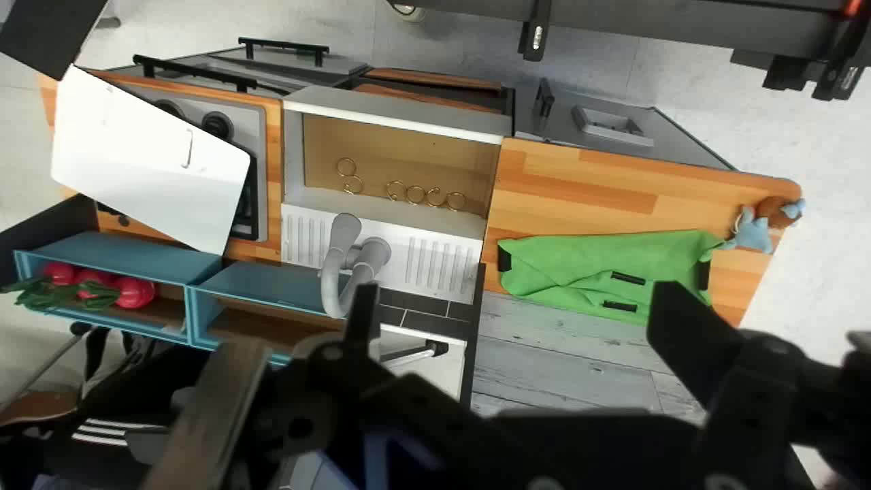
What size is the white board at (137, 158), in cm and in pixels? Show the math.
Real size ≈ 32.3 cm
Endpoints: (55, 118), (236, 207)
Apparent size = sqrt((236 - 55)^2 + (207 - 118)^2) = 202 px
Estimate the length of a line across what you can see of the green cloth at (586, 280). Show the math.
Real size ≈ 28.4 cm
Endpoints: (502, 284), (698, 276)
Apparent size = sqrt((698 - 502)^2 + (284 - 276)^2) = 196 px
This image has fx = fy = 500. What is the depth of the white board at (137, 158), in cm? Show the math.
Depth = focal length * real size / apparent size = 500 * 32.3 / 202 = 80.0 cm
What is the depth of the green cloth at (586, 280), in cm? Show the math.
Depth = focal length * real size / apparent size = 500 * 28.4 / 196 = 72.4 cm
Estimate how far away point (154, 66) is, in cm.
86.7
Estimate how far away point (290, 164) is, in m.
0.813
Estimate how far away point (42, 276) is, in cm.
81.0
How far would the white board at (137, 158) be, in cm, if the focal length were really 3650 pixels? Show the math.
Depth = focal length * real size / apparent size = 3650 * 32.3 / 202 = 583.6 cm
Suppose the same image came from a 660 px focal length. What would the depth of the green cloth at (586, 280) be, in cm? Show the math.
Depth = focal length * real size / apparent size = 660 * 28.4 / 196 = 95.6 cm
